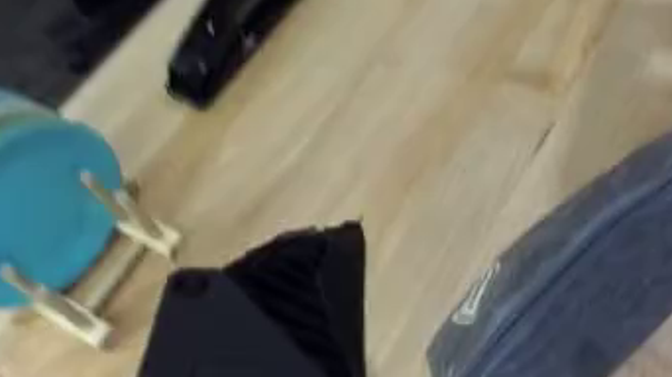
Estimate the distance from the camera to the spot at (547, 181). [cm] About 45.5 cm from the camera.
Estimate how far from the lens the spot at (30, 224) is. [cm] It's about 40.8 cm away.
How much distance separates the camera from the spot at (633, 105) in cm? Around 47.4 cm.
